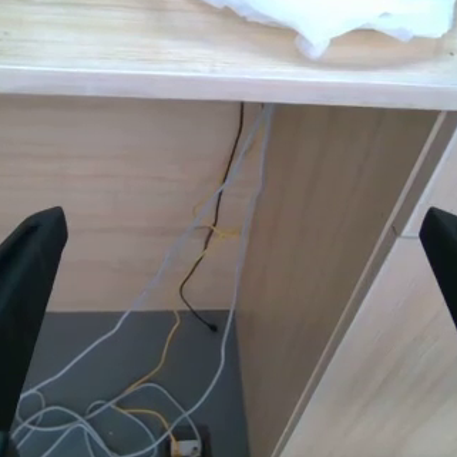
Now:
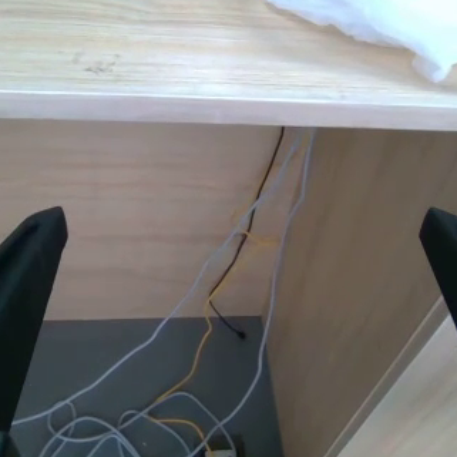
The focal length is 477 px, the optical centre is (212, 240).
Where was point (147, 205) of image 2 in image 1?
[112, 197]
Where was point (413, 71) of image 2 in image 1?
[295, 49]
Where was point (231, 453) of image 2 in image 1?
[196, 443]
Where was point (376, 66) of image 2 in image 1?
[259, 44]
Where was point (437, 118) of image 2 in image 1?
[303, 91]
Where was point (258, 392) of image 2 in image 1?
[223, 383]
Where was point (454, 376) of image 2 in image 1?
[388, 359]
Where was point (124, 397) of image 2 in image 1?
[93, 388]
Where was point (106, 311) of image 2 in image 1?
[78, 303]
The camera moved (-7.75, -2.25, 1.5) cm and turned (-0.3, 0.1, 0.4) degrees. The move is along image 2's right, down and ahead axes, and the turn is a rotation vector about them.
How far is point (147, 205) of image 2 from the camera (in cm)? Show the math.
Same point in image 1: (112, 197)
Lens distortion: small
With the camera's turn undone = (112, 197) rotated by (0.3, -0.1, -0.4) degrees = (111, 195)
Disparity in x = 111 - 147 = -36 px
Pixels from centre = 111 - 212 = -101 px
Depth = (focal length × move right - pixels from centre × move ahead) / disparity = (477 × (-7.75) - (-101) × 1.5) / (-36) = (-3696.75 - (-151.5)) / (-36) = -3545.25 / (-36) = 98.5 cm
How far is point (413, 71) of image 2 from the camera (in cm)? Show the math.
Same point in image 1: (295, 49)
Lens distortion: small
With the camera's turn undone = (295, 49) rotated by (0.3, -0.1, -0.4) degrees = (293, 46)
Disparity in x = 293 - 413 = -120 px
Pixels from centre = 293 - 212 = 81 px
Depth = (focal length × move right - pixels from centre × move ahead) / disparity = (477 × (-7.75) - 81 × 1.5) / (-120) = (-3696.75 - 121.5) / (-120) = -3818.25 / (-120) = 31.8 cm
